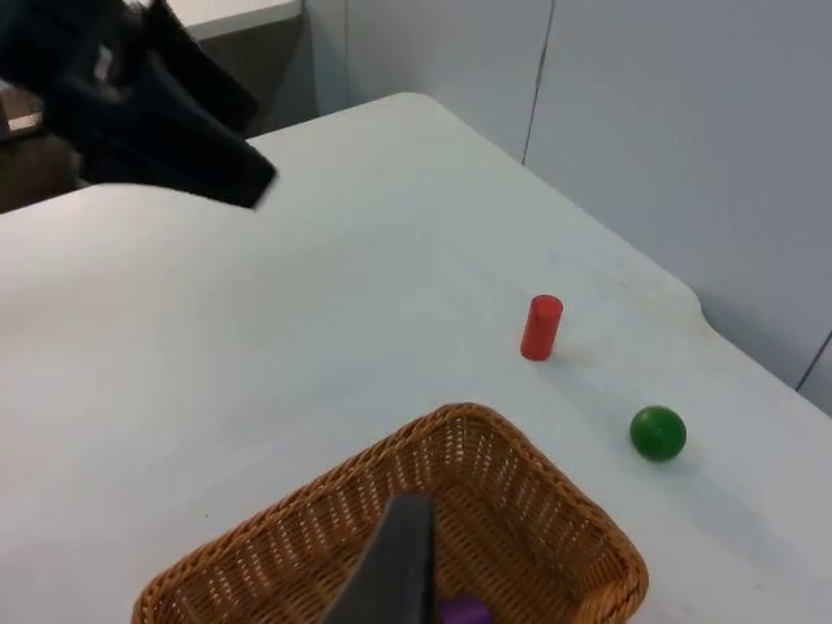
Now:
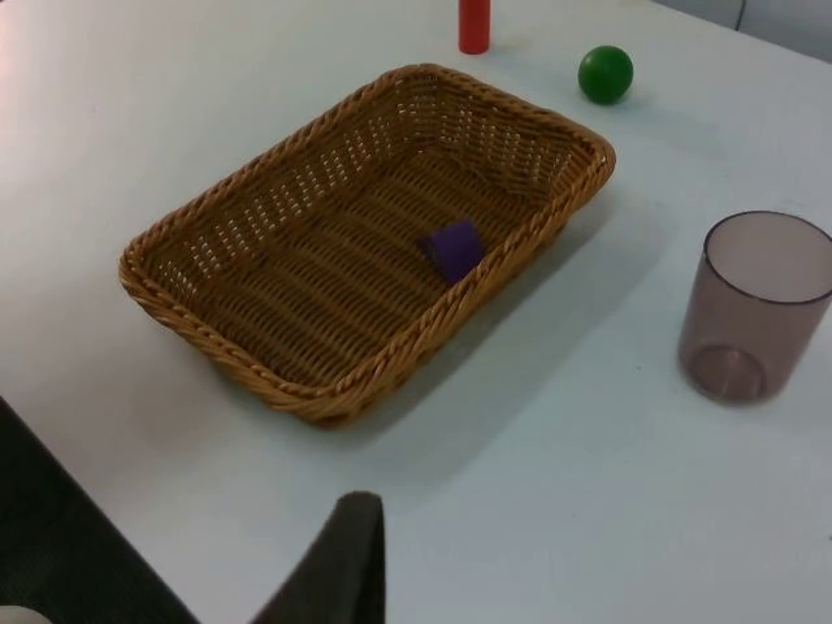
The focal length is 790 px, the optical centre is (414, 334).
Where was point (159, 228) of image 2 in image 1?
[182, 568]
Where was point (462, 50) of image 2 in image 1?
[523, 353]
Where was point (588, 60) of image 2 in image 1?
[641, 416]
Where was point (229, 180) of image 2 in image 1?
[263, 517]
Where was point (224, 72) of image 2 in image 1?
[291, 327]
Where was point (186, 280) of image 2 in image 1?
[197, 616]
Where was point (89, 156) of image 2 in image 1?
[142, 405]
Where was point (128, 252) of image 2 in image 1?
[145, 597]
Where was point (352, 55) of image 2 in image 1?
[417, 334]
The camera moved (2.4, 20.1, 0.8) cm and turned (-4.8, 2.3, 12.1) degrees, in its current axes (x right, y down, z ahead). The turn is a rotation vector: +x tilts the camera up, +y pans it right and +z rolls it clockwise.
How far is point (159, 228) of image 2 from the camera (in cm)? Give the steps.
Match in image 1: (182, 568)
Lens distortion: small
Corrected for the turn = (182, 568) rotated by (4.8, -2.3, -12.1) degrees = (200, 546)
Shift in y = 546 − 228 = 318 px
Pixels from centre = 546 − 334 = 212 px
Depth = (focal length × move down − pixels from centre × move ahead) ÷ shift = (790 × 20.1 − 212 × 0.8) ÷ 318 = (15879 − 169.6) ÷ 318 = 15709.4 ÷ 318 = 49.4 cm
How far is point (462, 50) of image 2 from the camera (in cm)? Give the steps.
Match in image 1: (523, 353)
Lens distortion: small
Corrected for the turn = (523, 353) rotated by (4.8, -2.3, -12.1) degrees = (486, 267)
Shift in y = 267 − 50 = 217 px
Pixels from centre = 267 − 334 = -67 px
Depth = (focal length × move down − pixels from centre × move ahead) ÷ shift = (790 × 20.1 − (-67) × 0.8) ÷ 217 = (15879 − (-53.6)) ÷ 217 = 15932.6 ÷ 217 = 73.4 cm
